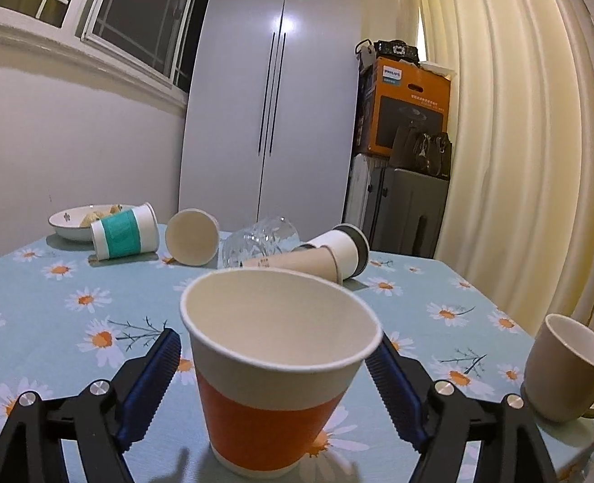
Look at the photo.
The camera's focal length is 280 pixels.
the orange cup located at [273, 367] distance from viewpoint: 70 millimeters
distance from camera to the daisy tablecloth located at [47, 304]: 191 millimeters
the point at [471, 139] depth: 1006 millimeters
